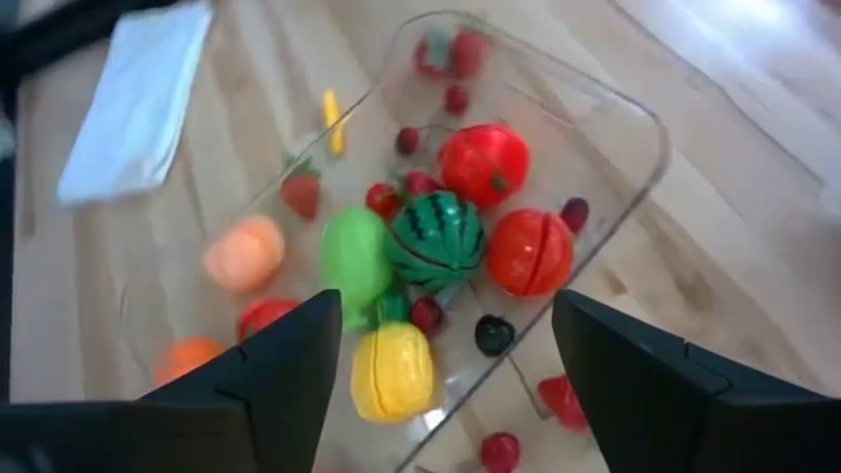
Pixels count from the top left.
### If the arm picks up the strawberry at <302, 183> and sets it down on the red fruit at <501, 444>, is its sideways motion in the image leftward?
no

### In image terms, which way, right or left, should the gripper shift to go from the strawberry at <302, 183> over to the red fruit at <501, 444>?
right

